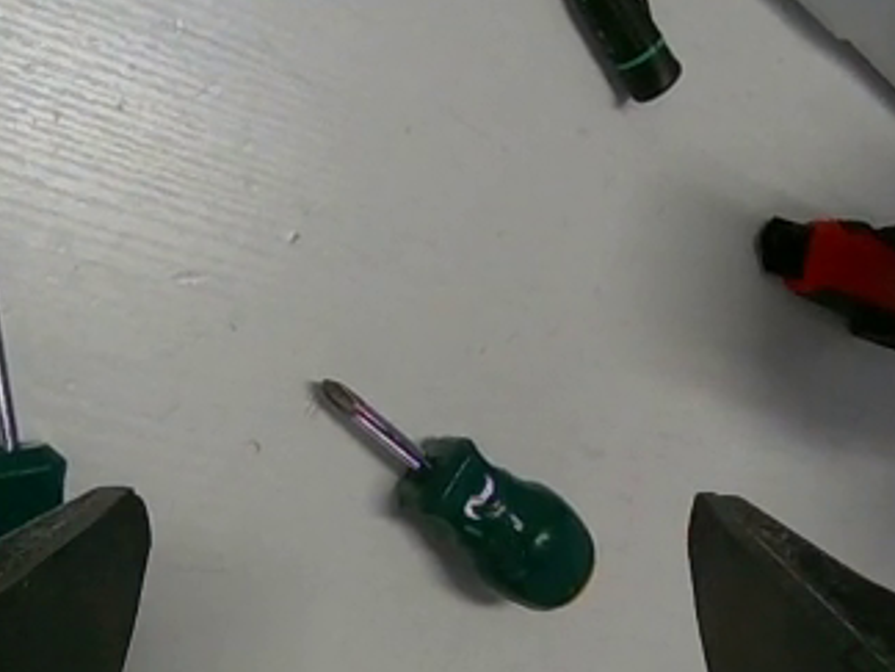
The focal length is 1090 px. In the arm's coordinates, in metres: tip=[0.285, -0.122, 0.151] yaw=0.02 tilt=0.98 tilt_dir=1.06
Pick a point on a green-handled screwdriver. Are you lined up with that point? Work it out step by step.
Green-handled screwdriver: pixel (15, 479)
Spot straight below the gripper: (86, 425)
Gap right in the picture ≈ -0.022 m
Gap up in the picture ≈ -0.009 m
Picture right, in the arm's axes = (cos(yaw), sin(yaw)) = (cos(0.02), sin(0.02)) = (1.000, 0.020)
Picture up, in the arm's axes = (-sin(yaw), cos(yaw)) = (-0.020, 1.000)
Move = gap right × picture right + gap up × picture up = -0.022 × (1.000, 0.020) + (-0.009) × (-0.020, 1.000) = (-0.022, -0.009) m
Goal = tip + move = (0.285, -0.122) + (-0.022, -0.009) = (0.263, -0.131) m
Distance to move = √((-0.022)² + (-0.009)²) = 0.024 m
Lined up (within 0.02 m)? 0.024 ≥ 0.02, so no
